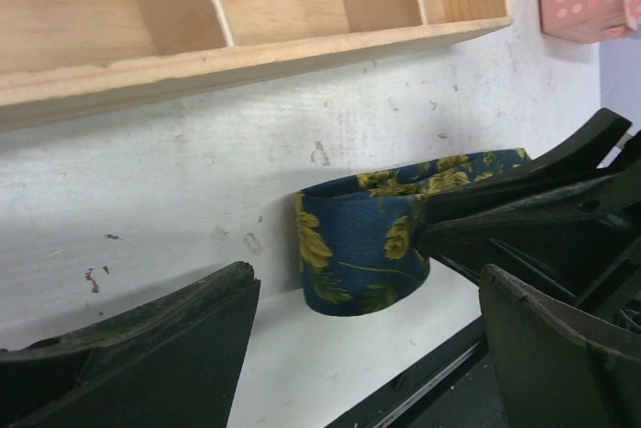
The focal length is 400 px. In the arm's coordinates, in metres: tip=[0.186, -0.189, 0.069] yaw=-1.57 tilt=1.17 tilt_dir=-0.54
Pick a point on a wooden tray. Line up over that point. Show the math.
Wooden tray: pixel (180, 59)
Where the gripper would land: (309, 265)
Gap right in the picture ≈ -0.066 m
Gap up in the picture ≈ 0.061 m
Picture right, in the arm's axes = (cos(yaw), sin(yaw)) = (cos(-1.57), sin(-1.57)) = (0.001, -1.000)
Picture up, in the arm's axes = (-sin(yaw), cos(yaw)) = (1.000, 0.001)
Move = gap right × picture right + gap up × picture up = -0.066 × (0.001, -1.000) + 0.061 × (1.000, 0.001) = (0.061, 0.066) m
New position = tip + move = (0.186, -0.189) + (0.061, 0.066) = (0.247, -0.123) m
Length of the move = √(0.061² + 0.066²) = 0.090 m
Lined up to begin with (within 0.02 m)? 0.090 ≥ 0.02, so no
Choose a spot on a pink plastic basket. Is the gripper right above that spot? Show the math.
Pink plastic basket: pixel (580, 20)
Where the gripper would land: (309, 265)
Gap right in the picture ≈ 0.342 m
Gap up in the picture ≈ 0.245 m
Picture right, in the arm's axes = (cos(yaw), sin(yaw)) = (cos(-1.57), sin(-1.57)) = (0.001, -1.000)
Picture up, in the arm's axes = (-sin(yaw), cos(yaw)) = (1.000, 0.001)
Move = gap right × picture right + gap up × picture up = 0.342 × (0.001, -1.000) + 0.245 × (1.000, 0.001) = (0.245, -0.342) m
New position = tip + move = (0.186, -0.189) + (0.245, -0.342) = (0.431, -0.531) m
Length of the move = √(0.245² + (-0.342)²) = 0.421 m
Lined up (within 0.02 m)? 0.421 ≥ 0.02, so no
